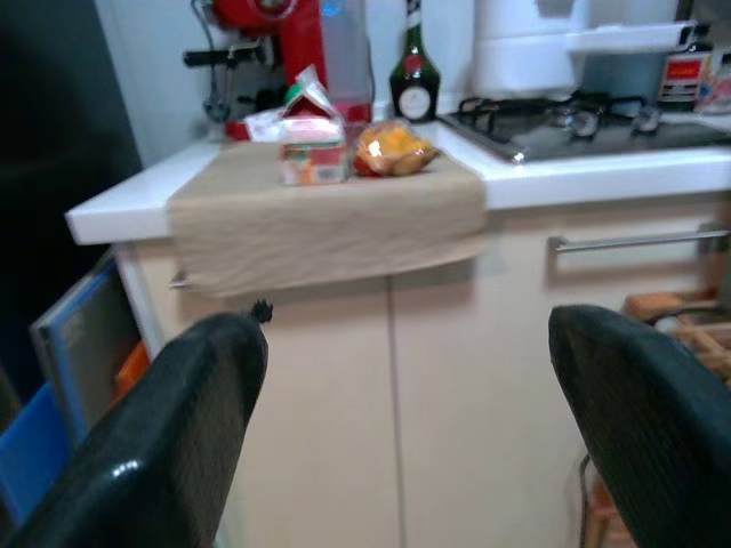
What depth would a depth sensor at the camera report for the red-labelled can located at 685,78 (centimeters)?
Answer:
79.3cm
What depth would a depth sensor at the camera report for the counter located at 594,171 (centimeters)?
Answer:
49.1cm
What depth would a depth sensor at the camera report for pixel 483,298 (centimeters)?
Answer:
55.9cm
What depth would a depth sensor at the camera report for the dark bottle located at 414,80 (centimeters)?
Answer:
84.7cm
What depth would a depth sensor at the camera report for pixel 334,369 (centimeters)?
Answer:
59.2cm
